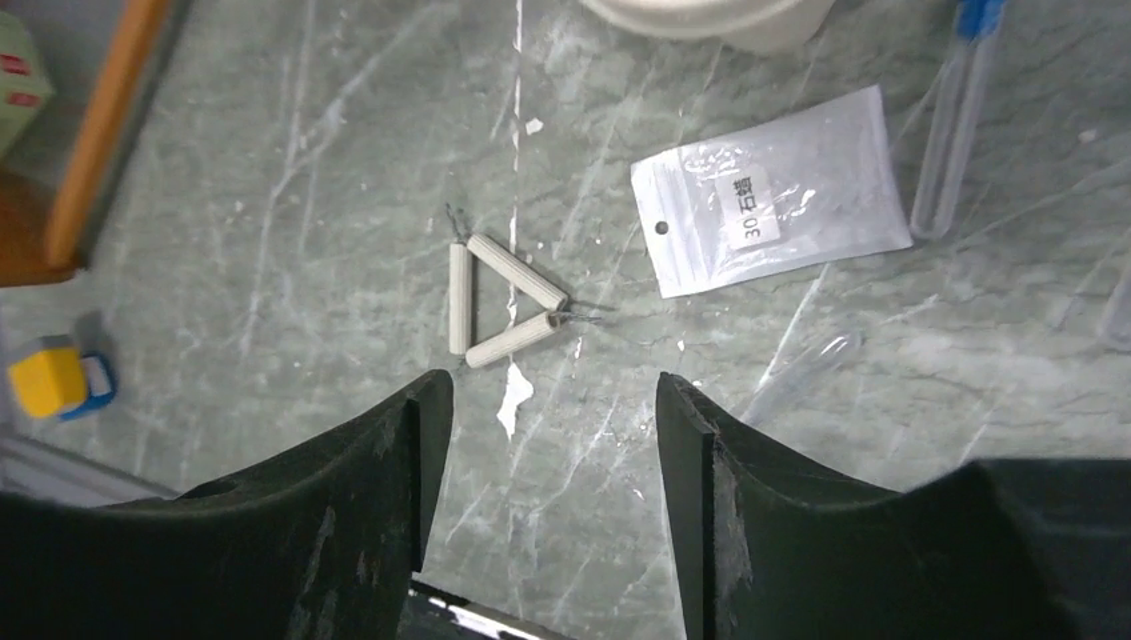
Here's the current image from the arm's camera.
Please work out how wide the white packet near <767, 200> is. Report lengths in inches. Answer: Around 2.2 in, I'd say.
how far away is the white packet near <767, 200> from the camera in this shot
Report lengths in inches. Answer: The camera is 8.8 in from the white packet near <767, 200>.
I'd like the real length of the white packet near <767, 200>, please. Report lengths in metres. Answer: It comes to about 0.095 m.
